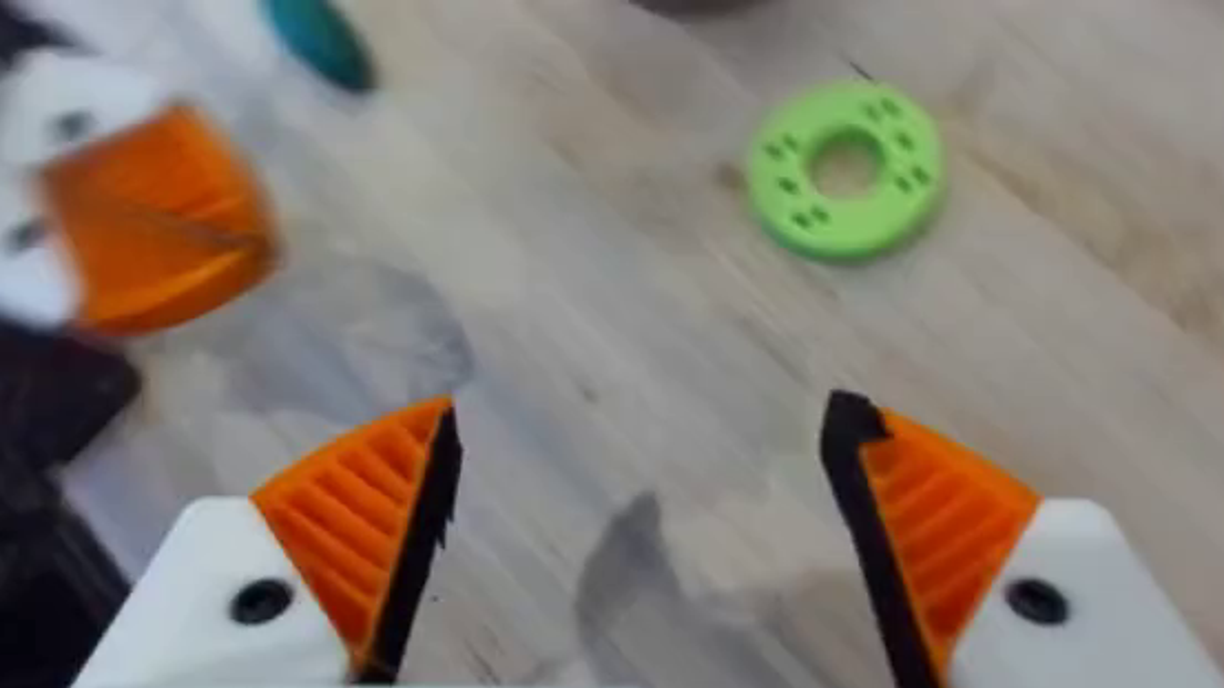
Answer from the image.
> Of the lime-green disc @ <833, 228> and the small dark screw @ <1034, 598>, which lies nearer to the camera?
The small dark screw is the nearer one.
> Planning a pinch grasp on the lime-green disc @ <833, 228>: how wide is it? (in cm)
8.9 cm
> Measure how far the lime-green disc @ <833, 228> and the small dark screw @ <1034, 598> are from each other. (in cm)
I get 27.2 cm.
